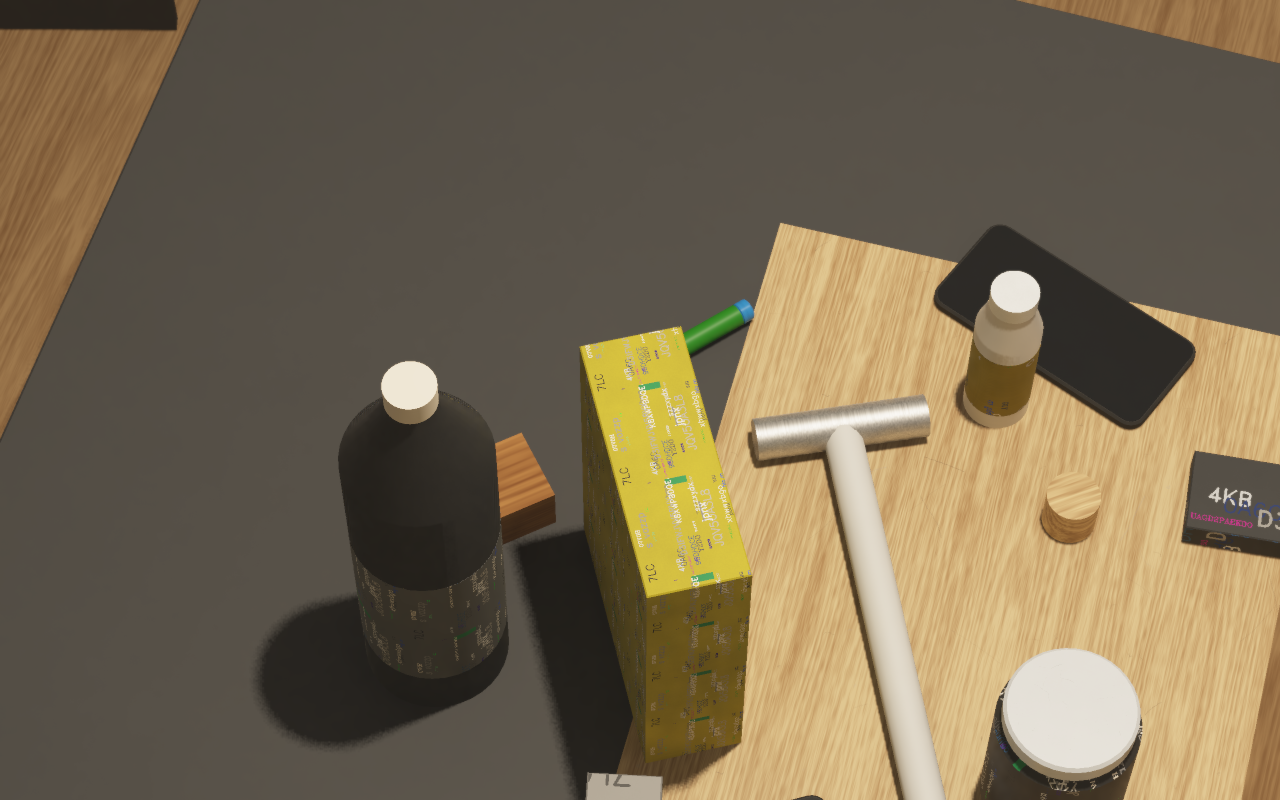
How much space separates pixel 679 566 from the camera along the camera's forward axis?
1.891 metres

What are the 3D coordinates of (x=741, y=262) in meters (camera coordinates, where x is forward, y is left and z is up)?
(2.255, -0.066, 0.090)

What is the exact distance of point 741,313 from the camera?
2.218 metres

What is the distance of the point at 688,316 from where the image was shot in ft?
7.328

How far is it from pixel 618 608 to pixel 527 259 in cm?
30.9

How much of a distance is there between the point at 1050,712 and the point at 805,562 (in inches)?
9.32

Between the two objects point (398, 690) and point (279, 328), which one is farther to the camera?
point (279, 328)

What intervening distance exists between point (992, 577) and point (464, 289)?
0.394m

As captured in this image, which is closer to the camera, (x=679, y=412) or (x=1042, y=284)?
(x=679, y=412)

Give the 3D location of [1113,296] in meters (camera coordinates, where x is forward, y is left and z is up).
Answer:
(2.230, -0.307, 0.067)

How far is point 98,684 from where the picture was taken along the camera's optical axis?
82.68 inches

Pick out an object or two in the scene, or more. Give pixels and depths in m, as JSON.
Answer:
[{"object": "marker", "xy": [718, 325], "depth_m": 2.212}, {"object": "jar", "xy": [1063, 731], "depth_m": 1.954}]

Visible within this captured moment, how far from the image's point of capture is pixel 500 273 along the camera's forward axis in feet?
7.382

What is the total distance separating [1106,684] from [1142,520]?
0.699 ft

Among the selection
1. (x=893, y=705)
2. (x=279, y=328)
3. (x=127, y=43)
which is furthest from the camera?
(x=127, y=43)

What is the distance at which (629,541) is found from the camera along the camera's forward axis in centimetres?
191.0

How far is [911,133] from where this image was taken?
230.6 cm

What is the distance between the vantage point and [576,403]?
2.201m
